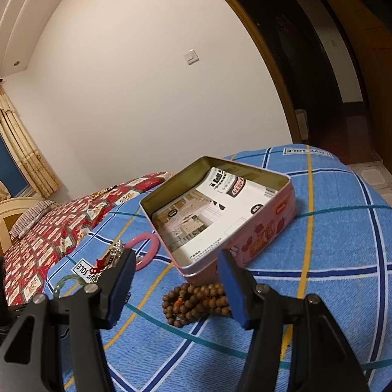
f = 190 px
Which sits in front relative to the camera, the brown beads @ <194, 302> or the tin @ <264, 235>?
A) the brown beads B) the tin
A

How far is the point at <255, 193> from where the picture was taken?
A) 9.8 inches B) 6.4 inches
A

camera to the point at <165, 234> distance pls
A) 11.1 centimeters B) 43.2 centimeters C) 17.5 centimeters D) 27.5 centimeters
D

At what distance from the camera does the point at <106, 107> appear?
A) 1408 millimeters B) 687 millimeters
A

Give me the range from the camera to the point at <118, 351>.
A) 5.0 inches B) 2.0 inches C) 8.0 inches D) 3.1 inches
A

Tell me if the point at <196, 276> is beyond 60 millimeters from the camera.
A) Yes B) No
A

